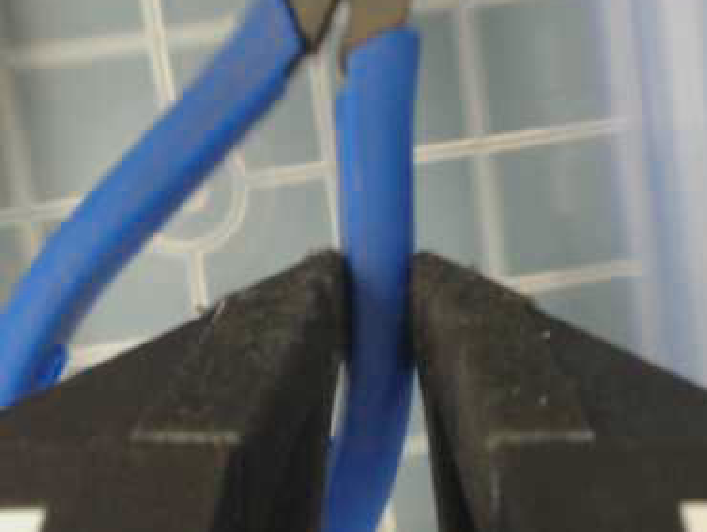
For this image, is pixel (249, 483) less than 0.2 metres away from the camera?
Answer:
yes
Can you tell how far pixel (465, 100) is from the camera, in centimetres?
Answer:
21.0 centimetres
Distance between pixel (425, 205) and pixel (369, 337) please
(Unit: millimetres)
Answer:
69 millimetres
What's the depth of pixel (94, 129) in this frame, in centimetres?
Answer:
20.8 centimetres
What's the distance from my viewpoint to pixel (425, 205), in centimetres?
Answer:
21.1 centimetres
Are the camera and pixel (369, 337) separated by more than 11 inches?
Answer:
no
